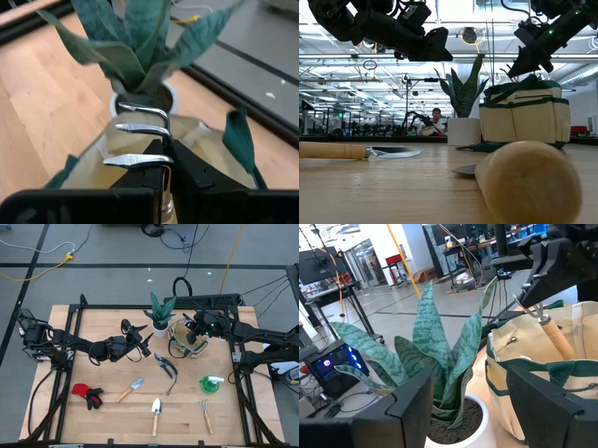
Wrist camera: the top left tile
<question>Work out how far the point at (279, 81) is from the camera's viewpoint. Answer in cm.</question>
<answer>About 148.7 cm.</answer>
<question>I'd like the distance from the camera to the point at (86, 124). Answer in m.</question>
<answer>About 0.349 m.</answer>
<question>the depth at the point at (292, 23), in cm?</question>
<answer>About 189.4 cm.</answer>
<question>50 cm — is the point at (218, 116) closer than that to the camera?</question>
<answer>Yes.</answer>
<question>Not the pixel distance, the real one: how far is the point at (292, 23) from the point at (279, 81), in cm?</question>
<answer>About 82.3 cm.</answer>
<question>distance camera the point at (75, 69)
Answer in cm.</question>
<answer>About 43.9 cm.</answer>
